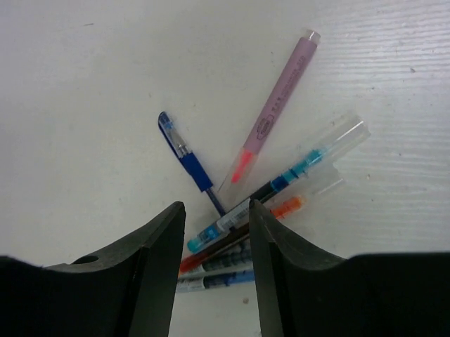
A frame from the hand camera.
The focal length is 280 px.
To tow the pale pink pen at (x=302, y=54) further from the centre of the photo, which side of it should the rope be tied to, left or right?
right
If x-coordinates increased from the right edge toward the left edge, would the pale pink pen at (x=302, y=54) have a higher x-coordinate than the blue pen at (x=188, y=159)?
no
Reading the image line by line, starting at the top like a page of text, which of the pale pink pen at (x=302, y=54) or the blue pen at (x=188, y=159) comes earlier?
the pale pink pen
